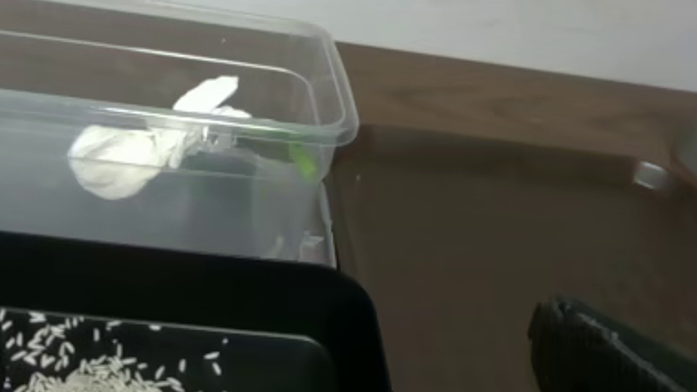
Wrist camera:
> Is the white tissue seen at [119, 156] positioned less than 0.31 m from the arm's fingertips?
yes
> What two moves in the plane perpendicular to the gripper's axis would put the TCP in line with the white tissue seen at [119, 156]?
left: 0.066 m and down: 0.063 m
